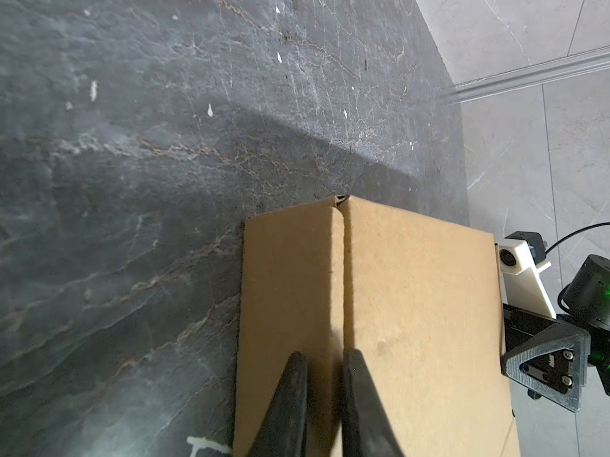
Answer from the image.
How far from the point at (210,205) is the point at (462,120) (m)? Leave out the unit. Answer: 0.828
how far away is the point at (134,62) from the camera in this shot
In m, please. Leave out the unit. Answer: 0.098
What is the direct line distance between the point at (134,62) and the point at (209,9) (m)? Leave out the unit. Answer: 0.044
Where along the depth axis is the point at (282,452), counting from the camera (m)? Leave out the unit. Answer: 0.067
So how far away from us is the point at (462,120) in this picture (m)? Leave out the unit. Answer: 0.762
